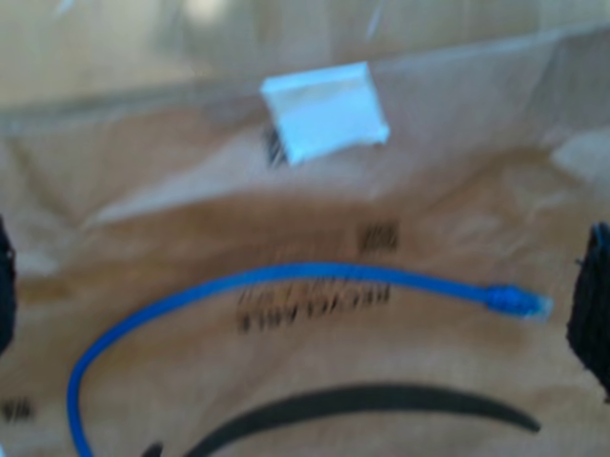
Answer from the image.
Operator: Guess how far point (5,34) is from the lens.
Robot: About 33.0 centimeters
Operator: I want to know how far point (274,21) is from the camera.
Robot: About 35.2 centimeters
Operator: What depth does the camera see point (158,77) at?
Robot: About 35.3 centimeters
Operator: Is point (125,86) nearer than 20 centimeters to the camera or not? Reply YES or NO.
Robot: NO
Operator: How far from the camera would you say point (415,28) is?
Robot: About 36.3 centimeters
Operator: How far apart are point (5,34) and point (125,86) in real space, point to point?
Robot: About 6.9 centimeters
